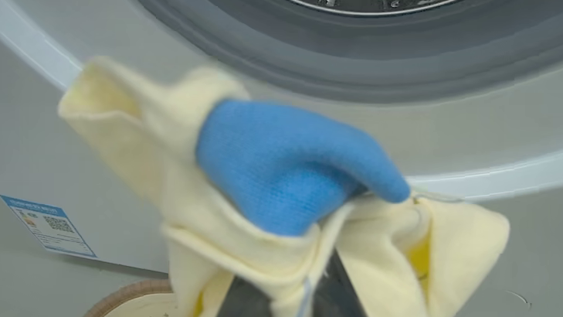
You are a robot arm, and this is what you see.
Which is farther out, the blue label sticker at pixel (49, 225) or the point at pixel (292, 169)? blue label sticker
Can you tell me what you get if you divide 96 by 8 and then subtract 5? You get 7, since 96 divided by 8 is 12 and 12 minus 5 is 7.
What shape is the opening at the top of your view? It is round, with only its lower curve in view.
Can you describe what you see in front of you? I see the front of a pale grey machine with a round opening, like a front-loading washer. Close to the camera there is cream and blue fabric, and a label with a square code is stuck on the machine at the left.
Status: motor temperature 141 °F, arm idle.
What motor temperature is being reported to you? The reported motor temperature is 141 °F.
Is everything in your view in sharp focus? No, the fabric close to the camera is blurry.
